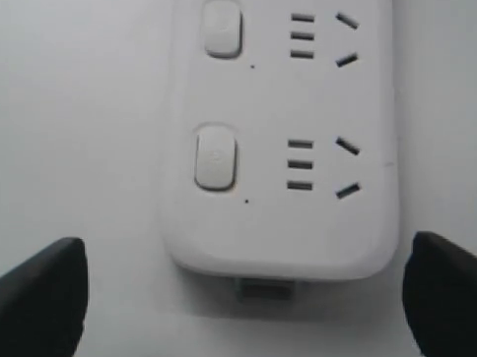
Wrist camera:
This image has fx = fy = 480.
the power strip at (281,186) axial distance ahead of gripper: 0.027 metres
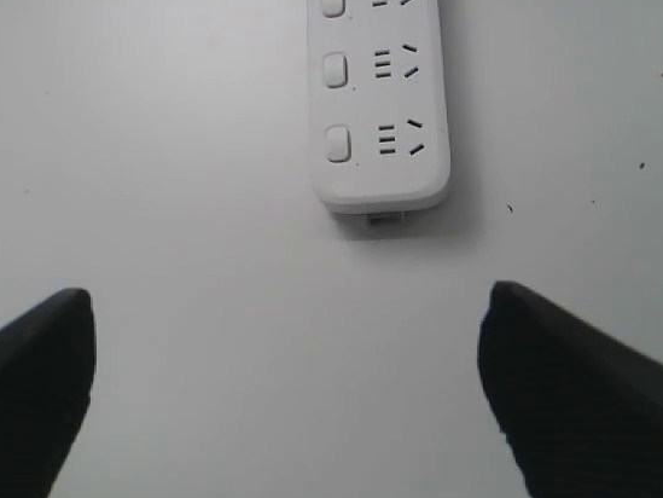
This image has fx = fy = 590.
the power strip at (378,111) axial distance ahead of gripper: 0.200 metres
